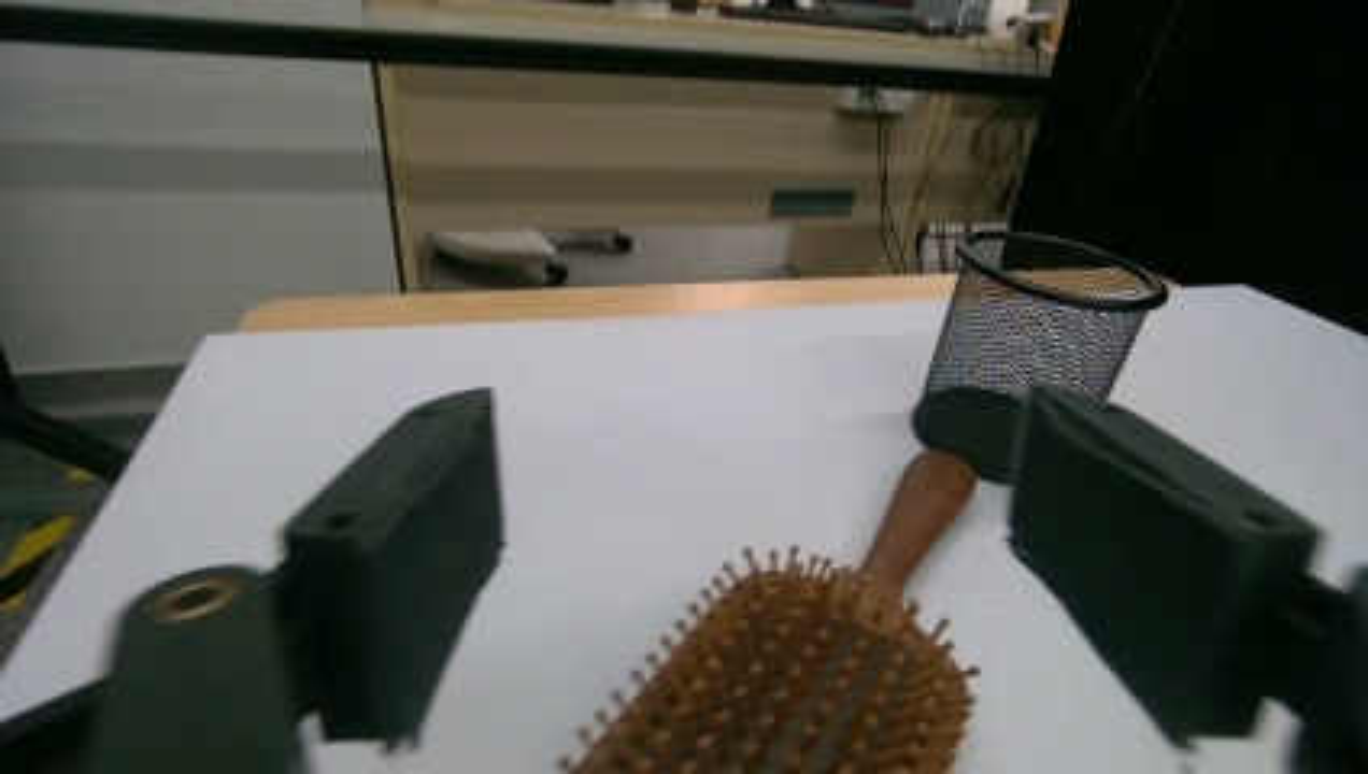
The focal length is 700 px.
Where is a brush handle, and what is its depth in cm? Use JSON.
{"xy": [937, 478], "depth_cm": 30.1}
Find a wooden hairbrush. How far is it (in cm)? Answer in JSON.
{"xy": [804, 685], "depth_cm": 20.4}
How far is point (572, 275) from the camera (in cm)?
203.1
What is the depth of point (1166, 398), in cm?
42.3
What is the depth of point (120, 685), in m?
0.05
